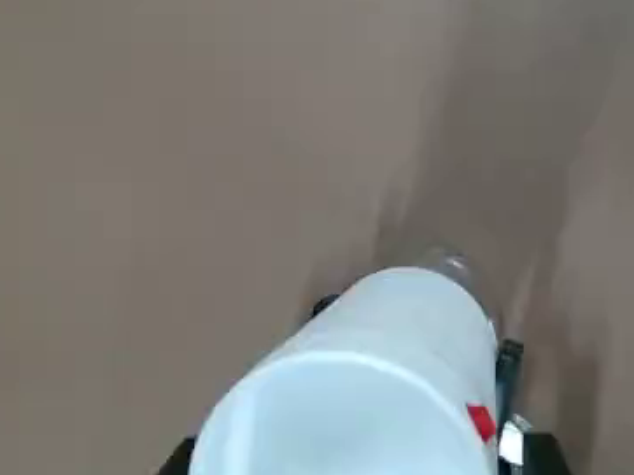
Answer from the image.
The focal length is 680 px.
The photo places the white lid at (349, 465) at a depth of 11.9 centimetres.
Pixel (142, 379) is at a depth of 34.7 centimetres.
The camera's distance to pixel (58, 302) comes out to 35.5 centimetres.
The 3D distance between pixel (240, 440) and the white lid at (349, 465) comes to 2.0 centimetres.
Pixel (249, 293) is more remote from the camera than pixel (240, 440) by 20.0 centimetres.
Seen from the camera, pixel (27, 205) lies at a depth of 35.4 centimetres.
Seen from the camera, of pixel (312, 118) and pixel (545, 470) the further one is pixel (312, 118).
